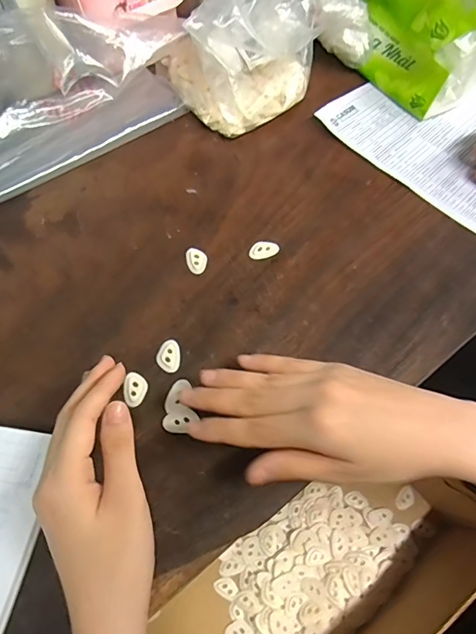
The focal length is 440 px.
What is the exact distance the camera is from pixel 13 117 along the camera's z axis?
399 millimetres

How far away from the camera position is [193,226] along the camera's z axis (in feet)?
1.32

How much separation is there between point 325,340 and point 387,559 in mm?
253

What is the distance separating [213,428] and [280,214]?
219mm

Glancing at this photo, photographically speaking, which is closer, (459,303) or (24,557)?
(24,557)

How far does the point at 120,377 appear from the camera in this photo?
0.28 metres

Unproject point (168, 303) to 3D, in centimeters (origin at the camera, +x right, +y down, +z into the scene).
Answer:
(-5.8, -1.1, 36.9)

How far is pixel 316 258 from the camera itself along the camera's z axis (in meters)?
0.39

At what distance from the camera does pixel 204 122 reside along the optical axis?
0.45 metres

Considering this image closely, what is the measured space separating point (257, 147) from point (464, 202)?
205 millimetres

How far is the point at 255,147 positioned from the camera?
0.45m

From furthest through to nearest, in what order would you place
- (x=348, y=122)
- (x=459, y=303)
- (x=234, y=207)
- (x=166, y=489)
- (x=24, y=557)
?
(x=348, y=122), (x=234, y=207), (x=459, y=303), (x=166, y=489), (x=24, y=557)

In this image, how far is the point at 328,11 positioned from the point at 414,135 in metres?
0.15

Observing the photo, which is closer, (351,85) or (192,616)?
(192,616)

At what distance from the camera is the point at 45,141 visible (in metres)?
0.44

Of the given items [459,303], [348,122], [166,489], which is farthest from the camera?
[348,122]

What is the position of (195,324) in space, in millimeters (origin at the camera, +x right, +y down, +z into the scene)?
(-34, 6, 358)

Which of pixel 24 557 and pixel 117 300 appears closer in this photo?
pixel 24 557

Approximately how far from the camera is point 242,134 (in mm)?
450

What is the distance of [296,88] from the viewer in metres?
0.47

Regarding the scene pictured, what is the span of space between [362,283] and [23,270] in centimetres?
28.6

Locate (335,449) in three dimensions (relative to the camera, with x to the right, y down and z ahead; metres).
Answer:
(0.056, 0.076, 0.256)

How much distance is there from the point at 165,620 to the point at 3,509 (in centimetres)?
24.1
